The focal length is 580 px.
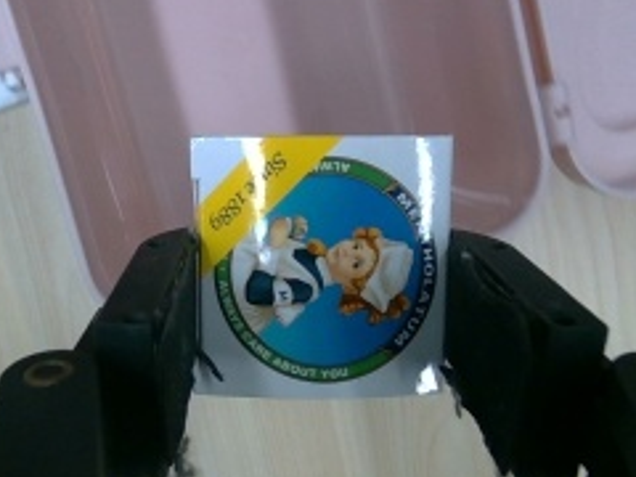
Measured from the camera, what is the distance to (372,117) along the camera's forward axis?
12.20 inches

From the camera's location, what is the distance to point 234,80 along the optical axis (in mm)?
297

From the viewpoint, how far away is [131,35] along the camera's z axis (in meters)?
0.29

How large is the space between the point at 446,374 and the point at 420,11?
25.1 centimetres

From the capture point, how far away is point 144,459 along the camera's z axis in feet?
0.25

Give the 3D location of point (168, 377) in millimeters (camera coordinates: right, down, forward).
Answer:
(-20, 19, 77)

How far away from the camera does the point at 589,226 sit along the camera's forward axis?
337 mm

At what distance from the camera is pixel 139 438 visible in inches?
2.92

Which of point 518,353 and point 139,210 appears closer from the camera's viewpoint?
point 518,353

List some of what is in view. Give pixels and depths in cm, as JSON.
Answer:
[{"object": "small square packet", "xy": [319, 268], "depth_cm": 9.8}]

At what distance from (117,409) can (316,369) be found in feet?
0.12

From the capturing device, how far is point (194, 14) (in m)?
0.29

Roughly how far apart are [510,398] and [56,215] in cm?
27.1

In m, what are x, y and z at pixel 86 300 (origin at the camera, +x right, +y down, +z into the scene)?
(-0.125, 0.034, 0.301)

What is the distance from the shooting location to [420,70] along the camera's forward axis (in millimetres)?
310

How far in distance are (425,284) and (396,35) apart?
0.24m

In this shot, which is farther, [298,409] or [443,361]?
[298,409]
